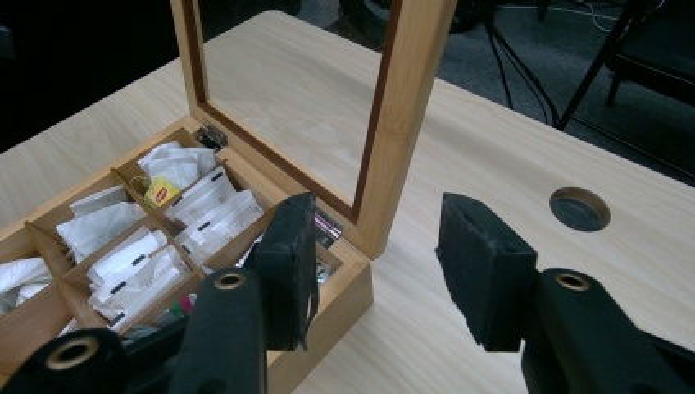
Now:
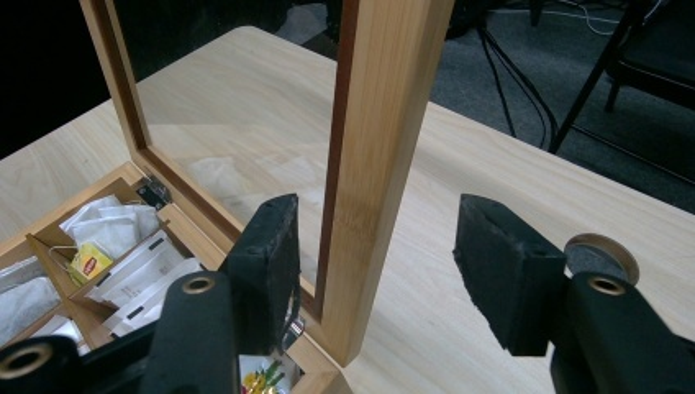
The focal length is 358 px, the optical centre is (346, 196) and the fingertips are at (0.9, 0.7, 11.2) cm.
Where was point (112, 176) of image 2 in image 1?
[174, 126]
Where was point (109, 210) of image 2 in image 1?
[175, 152]
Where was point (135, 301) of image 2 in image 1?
[199, 221]
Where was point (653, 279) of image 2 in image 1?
[621, 222]
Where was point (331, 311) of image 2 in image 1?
[366, 211]
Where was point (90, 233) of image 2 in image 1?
[162, 169]
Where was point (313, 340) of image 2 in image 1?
[349, 242]
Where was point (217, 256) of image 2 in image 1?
[268, 185]
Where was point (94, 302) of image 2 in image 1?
[168, 220]
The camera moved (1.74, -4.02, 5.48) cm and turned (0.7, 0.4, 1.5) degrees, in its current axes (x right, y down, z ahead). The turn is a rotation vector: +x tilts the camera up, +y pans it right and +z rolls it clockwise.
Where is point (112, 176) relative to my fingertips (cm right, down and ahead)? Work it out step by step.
Same point in image 1: (174, 126)
Lens distortion: small
Without the rotation = (174, 126) rotated by (-0.7, -0.4, -1.5) degrees = (170, 135)
Shift in x = 170 − 112 = 58 px
Pixels from centre = 170 − 346 = -176 px
Depth = (focal length × move right − pixels from centre × move ahead) / shift = (358 × 1.74 − (-176) × 5.48) / 58 = (622.92 − (-964.48)) / 58 = 1587.4 / 58 = 27.4 cm
Right of the camera ≈ -18.1 cm
Down from the camera ≈ -1.5 cm
Offset = (right, down, depth) − fingertips = (-18.1, -1.5, 27.4) − (0.9, 0.7, 11.2) = (-19.0, -2.2, 16.2) cm
Between the fingers? no
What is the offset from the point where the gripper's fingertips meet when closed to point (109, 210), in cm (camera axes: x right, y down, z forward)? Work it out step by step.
Same point in image 1: (175, 152)
Lens distortion: small
Without the rotation = (175, 152) rotated by (-0.7, -0.4, -1.5) degrees = (171, 161)
Shift in x = 171 − 109 = 62 px
Pixels from centre = 171 − 346 = -175 px
Depth = (focal length × move right − pixels from centre × move ahead) / shift = (358 × 1.74 − (-175) × 5.48) / 62 = (622.92 − (-959)) / 62 = 1581.92 / 62 = 25.5 cm
Right of the camera ≈ -17.1 cm
Down from the camera ≈ 1.0 cm
Offset = (right, down, depth) − fingertips = (-17.1, 1.0, 25.5) − (0.9, 0.7, 11.2) = (-18.0, 0.3, 14.3) cm
Between the fingers? no
